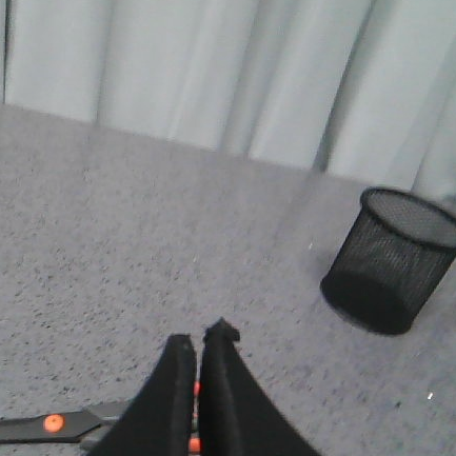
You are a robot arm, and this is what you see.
* **claw alignment to the scissors at pixel (22, 424):** left 9.0 centimetres, down 12.1 centimetres
* **the scissors at pixel (22, 424) distance from lens:** 27.2 centimetres
